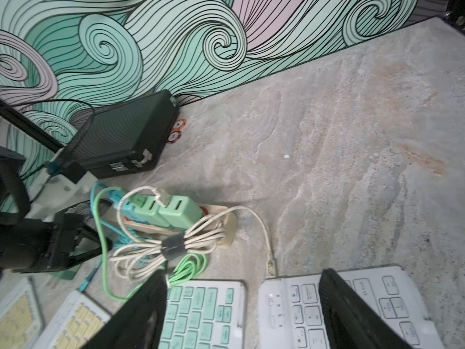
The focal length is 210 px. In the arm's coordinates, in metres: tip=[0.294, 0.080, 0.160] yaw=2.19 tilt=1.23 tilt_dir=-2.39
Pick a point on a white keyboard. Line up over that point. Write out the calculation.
White keyboard: pixel (290, 308)
Spot straight below the gripper: (296, 326)
Gap right in the picture ≈ -0.004 m
Gap up in the picture ≈ 0.014 m
Picture right, in the arm's axes = (cos(yaw), sin(yaw)) = (cos(2.19), sin(2.19)) = (-0.580, 0.814)
Picture up, in the arm's axes = (-sin(yaw), cos(yaw)) = (-0.814, -0.580)
Move = gap right × picture right + gap up × picture up = -0.004 × (-0.580, 0.814) + 0.014 × (-0.814, -0.580) = (-0.009, -0.011) m
Target = tip + move = (0.294, 0.080) + (-0.009, -0.011) = (0.285, 0.069) m
Distance to move = √((-0.009)² + (-0.011)²) = 0.014 m
Lined up already (within 0.02 m)? 0.014 < 0.02, so yes
